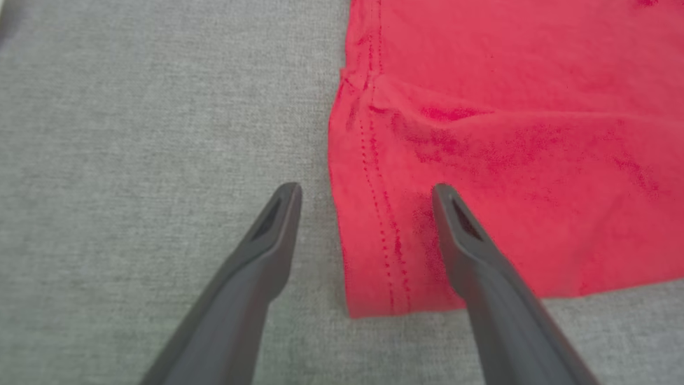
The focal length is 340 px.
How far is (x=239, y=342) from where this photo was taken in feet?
0.22

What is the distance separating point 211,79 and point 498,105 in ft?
0.42

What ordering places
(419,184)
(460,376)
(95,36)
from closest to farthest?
(460,376) → (419,184) → (95,36)

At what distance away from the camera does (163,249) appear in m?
0.12

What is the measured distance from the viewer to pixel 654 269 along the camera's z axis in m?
0.12

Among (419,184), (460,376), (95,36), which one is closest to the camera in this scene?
(460,376)

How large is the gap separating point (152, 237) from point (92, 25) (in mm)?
118

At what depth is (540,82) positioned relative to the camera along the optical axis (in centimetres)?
15.5

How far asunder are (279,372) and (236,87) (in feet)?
0.36

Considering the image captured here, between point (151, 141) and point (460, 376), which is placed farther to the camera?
point (151, 141)

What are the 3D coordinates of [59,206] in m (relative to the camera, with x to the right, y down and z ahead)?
(-0.096, 0.005, 0.124)

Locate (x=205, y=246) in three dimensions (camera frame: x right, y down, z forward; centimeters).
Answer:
(-4.5, 1.8, 11.8)

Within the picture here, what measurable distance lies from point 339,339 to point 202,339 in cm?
5.1

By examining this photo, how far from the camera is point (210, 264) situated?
11.6 centimetres

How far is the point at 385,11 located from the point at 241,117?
9.6 cm

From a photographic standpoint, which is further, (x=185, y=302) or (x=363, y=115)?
(x=363, y=115)

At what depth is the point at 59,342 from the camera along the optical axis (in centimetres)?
10.7

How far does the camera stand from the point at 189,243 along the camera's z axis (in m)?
0.12

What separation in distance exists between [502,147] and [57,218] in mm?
161

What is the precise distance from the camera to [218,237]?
12.0cm

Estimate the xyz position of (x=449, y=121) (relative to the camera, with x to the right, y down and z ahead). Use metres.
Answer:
(0.045, -0.030, 0.139)

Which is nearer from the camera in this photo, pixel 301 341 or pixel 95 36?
pixel 301 341

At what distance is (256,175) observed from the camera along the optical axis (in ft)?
0.42
